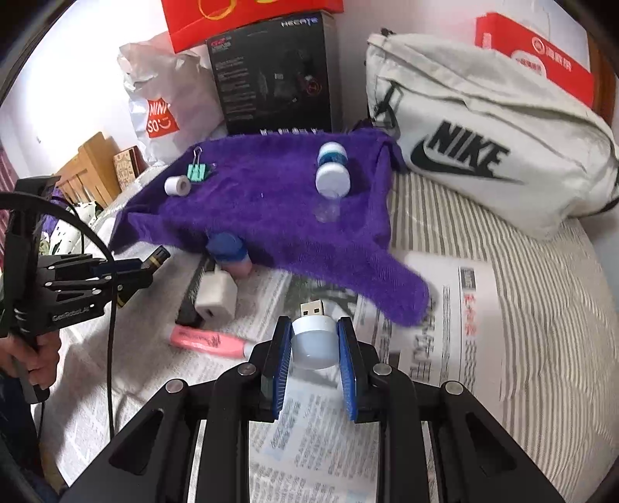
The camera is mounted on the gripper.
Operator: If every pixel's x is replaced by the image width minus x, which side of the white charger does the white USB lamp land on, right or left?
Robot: Left
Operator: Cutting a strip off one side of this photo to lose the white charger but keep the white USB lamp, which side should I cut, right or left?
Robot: Left
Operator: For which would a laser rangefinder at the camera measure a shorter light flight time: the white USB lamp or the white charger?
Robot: The white USB lamp
